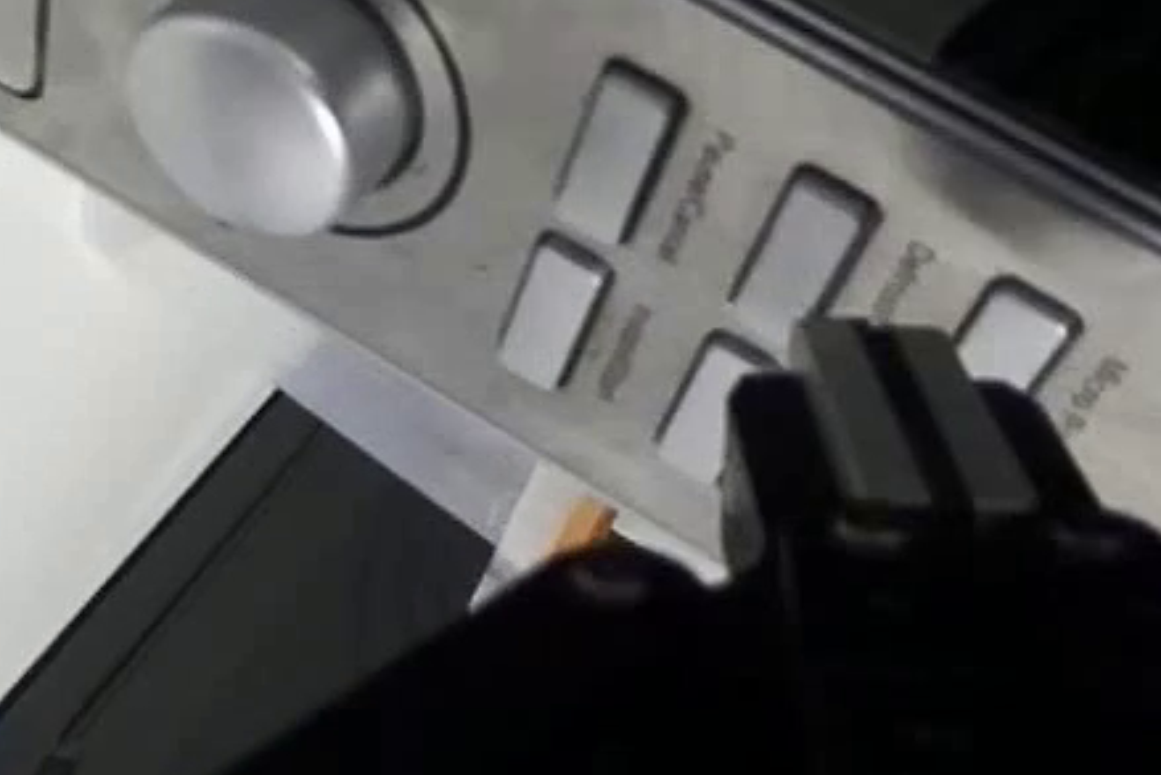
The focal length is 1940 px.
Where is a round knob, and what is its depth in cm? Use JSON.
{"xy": [273, 93], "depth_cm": 20.2}
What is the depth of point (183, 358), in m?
0.58
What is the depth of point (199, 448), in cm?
64.2
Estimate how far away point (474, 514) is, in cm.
42.4
